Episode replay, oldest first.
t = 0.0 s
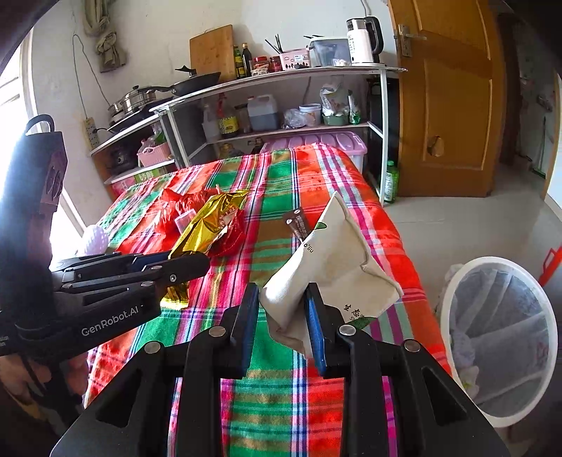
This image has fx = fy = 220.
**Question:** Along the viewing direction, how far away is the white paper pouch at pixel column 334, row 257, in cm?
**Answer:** 12.2 cm

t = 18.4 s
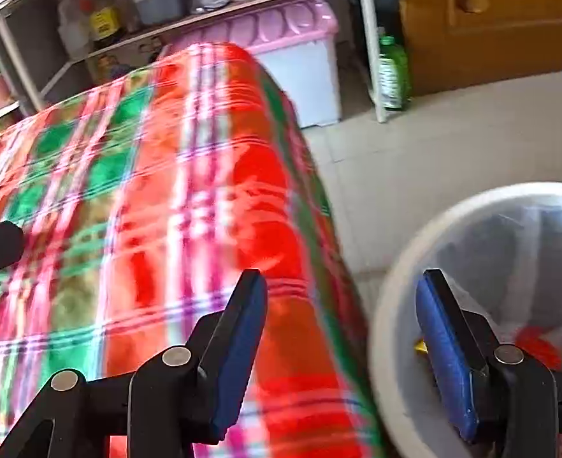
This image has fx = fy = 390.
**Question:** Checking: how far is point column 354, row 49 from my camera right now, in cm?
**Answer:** 131.1 cm

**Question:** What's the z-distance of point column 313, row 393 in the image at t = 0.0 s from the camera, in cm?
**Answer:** 11.7 cm

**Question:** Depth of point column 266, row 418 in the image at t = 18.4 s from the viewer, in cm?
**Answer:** 15.7 cm

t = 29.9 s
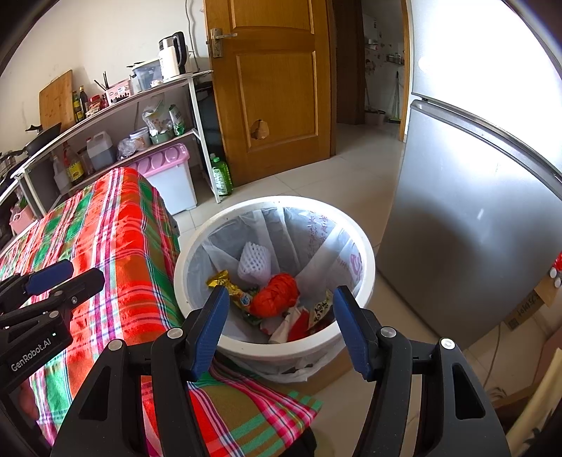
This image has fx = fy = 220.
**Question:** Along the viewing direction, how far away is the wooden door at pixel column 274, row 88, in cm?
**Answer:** 103.8 cm

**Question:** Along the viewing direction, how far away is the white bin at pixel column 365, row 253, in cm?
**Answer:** 23.8 cm

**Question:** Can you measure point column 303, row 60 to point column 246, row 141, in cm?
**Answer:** 63.9 cm

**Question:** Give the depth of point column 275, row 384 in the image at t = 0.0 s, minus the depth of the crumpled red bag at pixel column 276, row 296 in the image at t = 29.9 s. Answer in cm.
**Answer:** -17.3 cm

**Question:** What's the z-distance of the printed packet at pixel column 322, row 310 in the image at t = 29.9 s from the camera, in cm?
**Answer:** 34.1 cm

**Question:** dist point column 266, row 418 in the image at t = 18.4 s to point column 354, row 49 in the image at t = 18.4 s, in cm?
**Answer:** 139.5 cm

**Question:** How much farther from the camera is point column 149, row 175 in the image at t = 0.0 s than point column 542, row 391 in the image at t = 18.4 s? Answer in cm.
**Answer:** 105.5 cm

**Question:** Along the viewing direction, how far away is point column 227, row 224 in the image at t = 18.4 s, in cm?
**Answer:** 23.9 cm

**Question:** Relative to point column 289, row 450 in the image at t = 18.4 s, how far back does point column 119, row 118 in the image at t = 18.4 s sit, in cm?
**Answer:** 25.1 cm

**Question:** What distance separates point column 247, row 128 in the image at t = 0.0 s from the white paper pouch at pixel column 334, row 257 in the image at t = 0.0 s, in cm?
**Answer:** 126.6 cm

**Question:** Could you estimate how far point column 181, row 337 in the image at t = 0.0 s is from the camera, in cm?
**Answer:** 16.7 cm

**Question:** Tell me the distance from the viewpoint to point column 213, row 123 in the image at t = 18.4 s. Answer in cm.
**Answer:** 32.5 cm

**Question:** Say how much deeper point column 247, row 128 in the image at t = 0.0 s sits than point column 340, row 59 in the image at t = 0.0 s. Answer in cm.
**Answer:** 47.5 cm

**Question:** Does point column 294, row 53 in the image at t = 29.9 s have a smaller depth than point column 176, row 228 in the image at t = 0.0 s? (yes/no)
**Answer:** no

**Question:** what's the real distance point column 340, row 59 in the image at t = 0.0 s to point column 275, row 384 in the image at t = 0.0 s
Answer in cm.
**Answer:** 110.3 cm

